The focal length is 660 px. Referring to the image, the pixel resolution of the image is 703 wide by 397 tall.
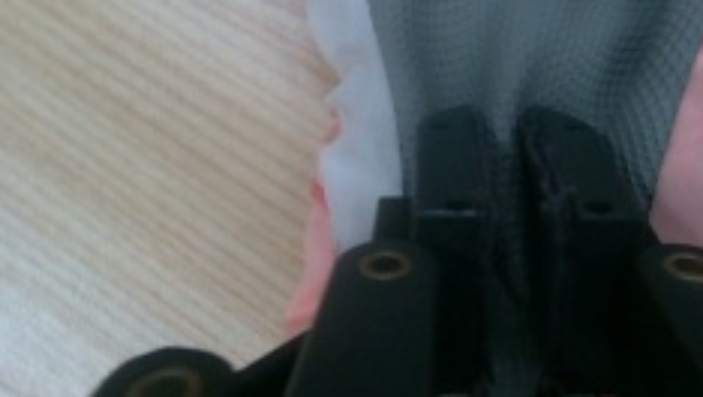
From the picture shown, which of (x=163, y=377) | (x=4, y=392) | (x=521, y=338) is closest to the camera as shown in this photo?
(x=163, y=377)

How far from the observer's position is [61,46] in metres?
0.129

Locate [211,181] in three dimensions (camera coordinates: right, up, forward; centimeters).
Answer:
(-2.5, 0.3, 12.5)

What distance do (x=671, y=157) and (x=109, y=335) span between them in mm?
99

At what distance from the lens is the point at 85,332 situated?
12.2 centimetres

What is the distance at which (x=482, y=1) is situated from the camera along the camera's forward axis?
4.12 inches

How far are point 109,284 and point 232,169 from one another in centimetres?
2.9

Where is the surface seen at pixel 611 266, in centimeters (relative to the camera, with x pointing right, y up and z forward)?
(3.0, -0.8, 7.4)

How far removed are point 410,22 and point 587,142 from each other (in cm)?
3.2

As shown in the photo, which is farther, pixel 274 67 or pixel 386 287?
pixel 274 67

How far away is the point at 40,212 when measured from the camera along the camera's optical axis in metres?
0.124

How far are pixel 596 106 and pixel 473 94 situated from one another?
22mm

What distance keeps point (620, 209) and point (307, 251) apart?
0.060 meters

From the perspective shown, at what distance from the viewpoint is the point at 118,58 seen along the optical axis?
0.129 m

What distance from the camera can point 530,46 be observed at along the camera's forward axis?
0.348 feet

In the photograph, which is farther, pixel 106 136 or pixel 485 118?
pixel 106 136

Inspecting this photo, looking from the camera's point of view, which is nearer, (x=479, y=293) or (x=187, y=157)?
(x=479, y=293)

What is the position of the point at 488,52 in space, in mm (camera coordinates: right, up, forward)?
(22, 24, 104)

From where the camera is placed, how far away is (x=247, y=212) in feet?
0.408

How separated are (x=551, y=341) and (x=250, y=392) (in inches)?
1.45

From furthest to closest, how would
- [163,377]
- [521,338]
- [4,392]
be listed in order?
[4,392]
[521,338]
[163,377]

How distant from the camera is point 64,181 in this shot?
0.411 ft

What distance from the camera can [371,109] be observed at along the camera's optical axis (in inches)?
3.81
